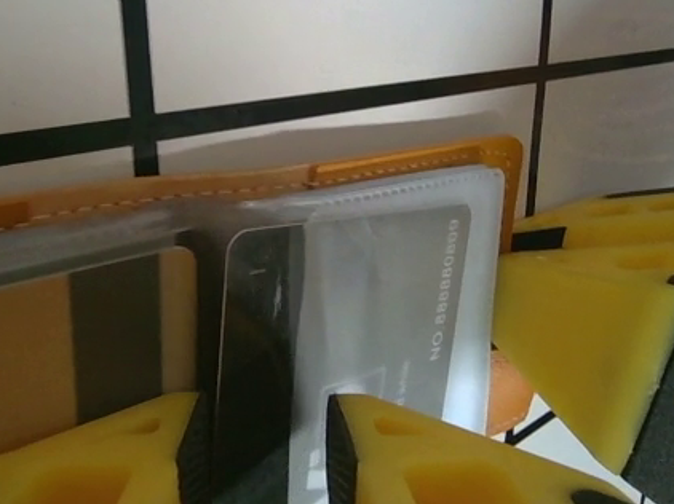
Query: Would the orange-brown card holder seen at column 408, row 160 remain out of reach after the fingertips travel 40 millimeters straight toward it? (yes/no)
Result: yes
Query: Compared to the orange-brown card holder seen at column 408, row 160, which way vertically is the grey card seen at column 352, row 316 in the image, down or up?
Result: down
Query: In the photo, do the fingertips sit to the right or to the left of the grey card seen at column 352, row 316?
Result: left
